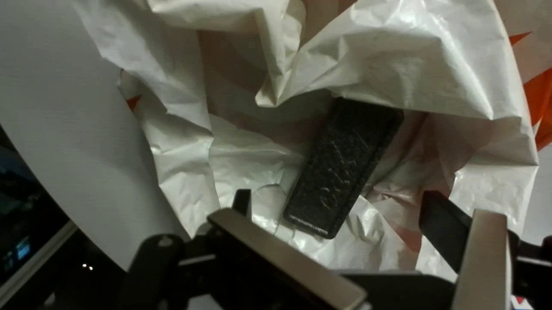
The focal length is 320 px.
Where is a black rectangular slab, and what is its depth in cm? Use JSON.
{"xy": [340, 168], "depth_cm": 24.9}
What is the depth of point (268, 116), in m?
0.28
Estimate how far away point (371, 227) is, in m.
0.27
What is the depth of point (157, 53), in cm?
18.0
